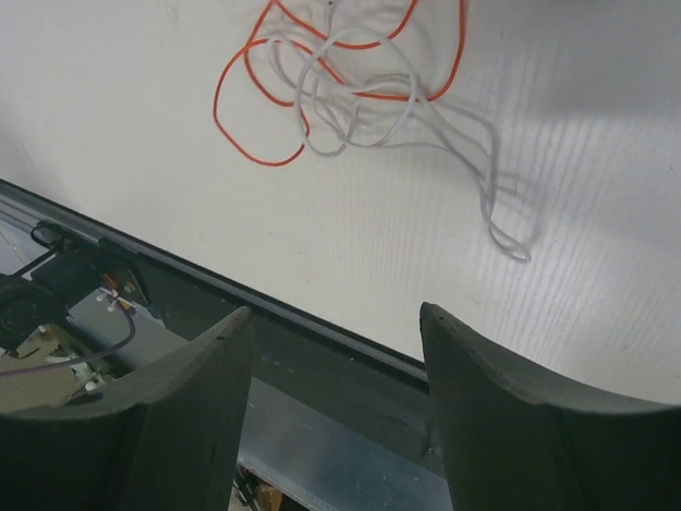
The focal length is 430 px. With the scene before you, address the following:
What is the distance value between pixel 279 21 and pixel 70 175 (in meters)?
0.35

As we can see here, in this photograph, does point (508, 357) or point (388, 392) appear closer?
point (508, 357)

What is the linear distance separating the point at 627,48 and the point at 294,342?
334 millimetres

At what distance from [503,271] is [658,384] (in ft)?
0.33

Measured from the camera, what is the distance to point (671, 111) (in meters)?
0.15

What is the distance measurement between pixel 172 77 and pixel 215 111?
36 millimetres

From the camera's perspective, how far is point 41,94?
1.232 feet

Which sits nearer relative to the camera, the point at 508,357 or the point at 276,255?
the point at 508,357

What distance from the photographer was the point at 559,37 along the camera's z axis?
15.7 centimetres

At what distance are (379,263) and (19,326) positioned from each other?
17.01 inches

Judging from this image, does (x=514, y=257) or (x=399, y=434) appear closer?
(x=514, y=257)

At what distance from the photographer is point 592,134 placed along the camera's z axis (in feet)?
0.56

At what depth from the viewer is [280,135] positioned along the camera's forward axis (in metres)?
0.26

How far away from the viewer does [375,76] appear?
8.06 inches

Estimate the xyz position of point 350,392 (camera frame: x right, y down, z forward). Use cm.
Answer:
(1.0, 13.3, 40.9)

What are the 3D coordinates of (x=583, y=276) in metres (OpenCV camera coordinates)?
(0.121, 0.010, 0.210)

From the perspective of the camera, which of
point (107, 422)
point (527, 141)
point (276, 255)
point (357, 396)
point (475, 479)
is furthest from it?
point (357, 396)

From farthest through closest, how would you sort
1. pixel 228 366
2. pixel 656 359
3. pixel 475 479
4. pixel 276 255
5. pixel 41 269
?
1. pixel 41 269
2. pixel 276 255
3. pixel 656 359
4. pixel 228 366
5. pixel 475 479

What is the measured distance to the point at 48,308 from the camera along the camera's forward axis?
49.1 centimetres

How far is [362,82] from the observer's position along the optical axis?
8.28 inches

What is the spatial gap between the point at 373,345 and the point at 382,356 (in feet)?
0.04

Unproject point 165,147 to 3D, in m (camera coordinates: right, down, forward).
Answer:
(-0.136, -0.083, 0.329)

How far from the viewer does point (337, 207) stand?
0.27 m
